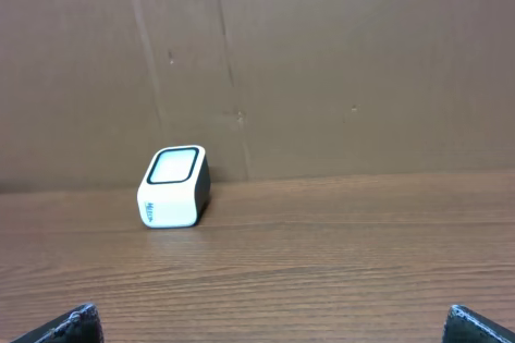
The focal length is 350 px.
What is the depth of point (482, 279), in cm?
35.3
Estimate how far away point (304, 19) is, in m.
0.527
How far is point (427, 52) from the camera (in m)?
0.516
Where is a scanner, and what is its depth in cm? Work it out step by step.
Pixel: (174, 187)
Endpoints: (139, 186), (210, 186)
Size in pixels = 210 - 139 = 71 px
Physical size ≈ 10.8 cm
Distance = focal length * physical size / size in pixels = 350 * 10.8 / 71 = 53.2 cm
